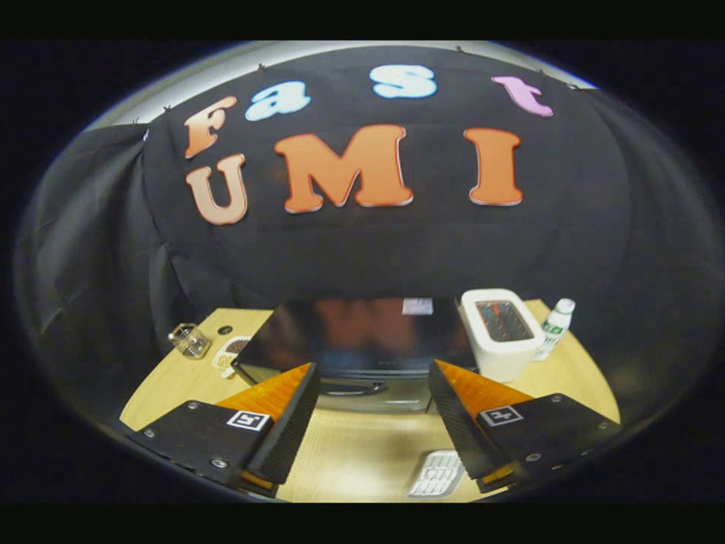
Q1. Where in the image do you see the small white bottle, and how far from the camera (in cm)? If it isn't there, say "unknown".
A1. (554, 326), 38.8 cm

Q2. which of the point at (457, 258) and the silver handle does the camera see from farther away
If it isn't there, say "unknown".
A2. point at (457, 258)

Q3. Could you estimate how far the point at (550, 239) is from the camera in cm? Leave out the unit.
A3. 59.3

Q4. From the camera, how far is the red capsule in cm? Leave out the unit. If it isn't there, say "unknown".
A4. unknown

